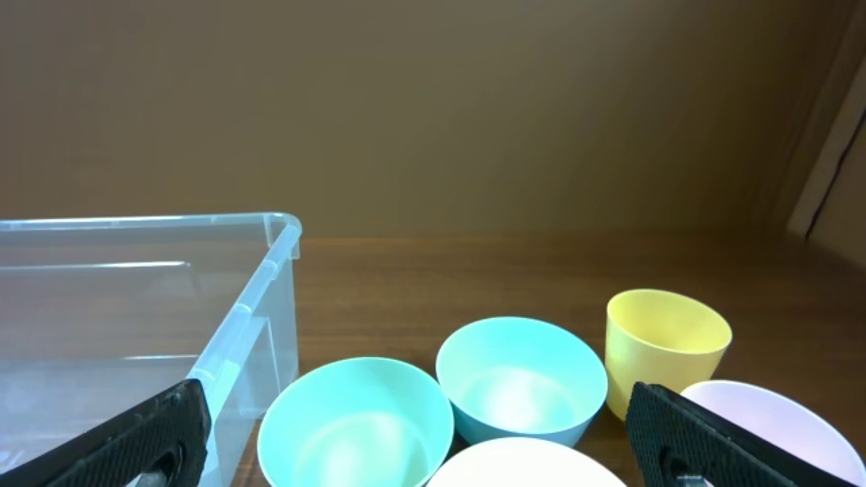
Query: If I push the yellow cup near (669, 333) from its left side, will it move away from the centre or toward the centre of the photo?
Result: Away from the centre.
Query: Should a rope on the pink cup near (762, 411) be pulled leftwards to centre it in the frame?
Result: Yes.
